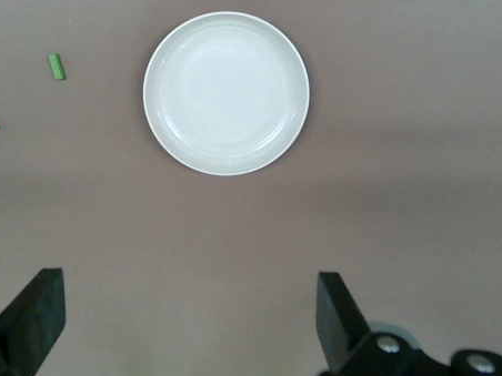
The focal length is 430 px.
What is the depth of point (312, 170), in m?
0.557
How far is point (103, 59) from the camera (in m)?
0.532
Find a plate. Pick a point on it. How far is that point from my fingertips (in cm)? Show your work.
Where the fingertips would meet: at (194, 281), depth ≈ 16.4 cm
Plate: at (226, 81), depth ≈ 53.1 cm
Forward = object depth − fingertip depth = 53.1 − 16.4 = 36.7 cm
Right of the fingertips ≈ 1.5 cm
Down from the fingertips ≈ -11.3 cm
Distance = √(forward² + right² + down²) = √(36.7² + 1.5² + (-11.3)²) = 38.4 cm
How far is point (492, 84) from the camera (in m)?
0.531
